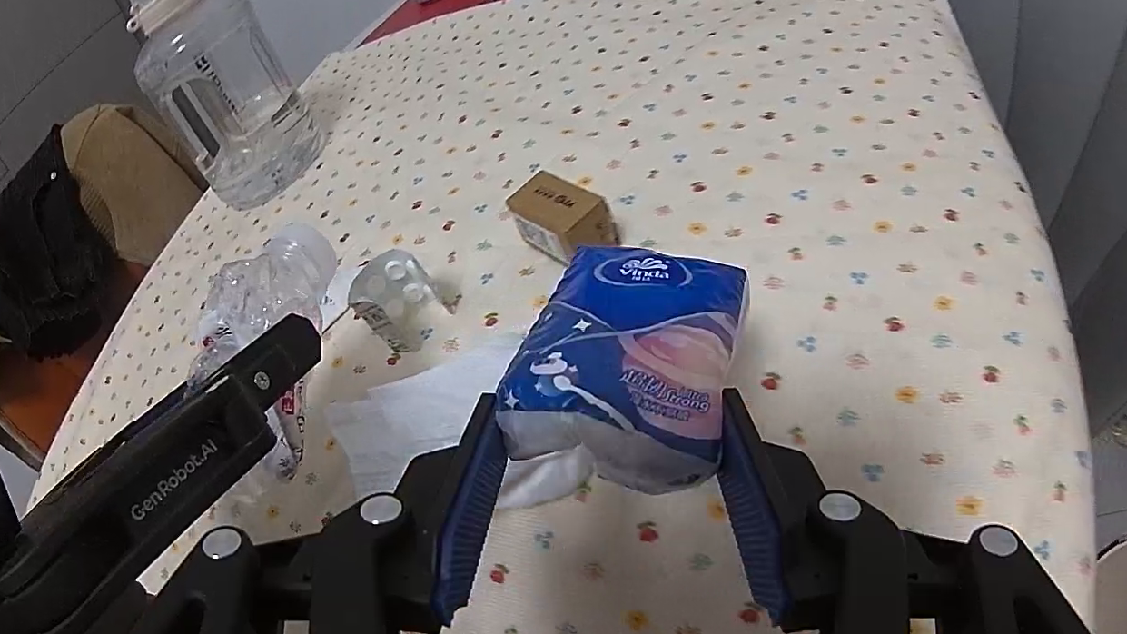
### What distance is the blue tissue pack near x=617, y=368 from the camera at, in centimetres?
12

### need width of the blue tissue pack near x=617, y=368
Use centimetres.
5

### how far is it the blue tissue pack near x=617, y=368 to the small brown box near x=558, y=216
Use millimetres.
140

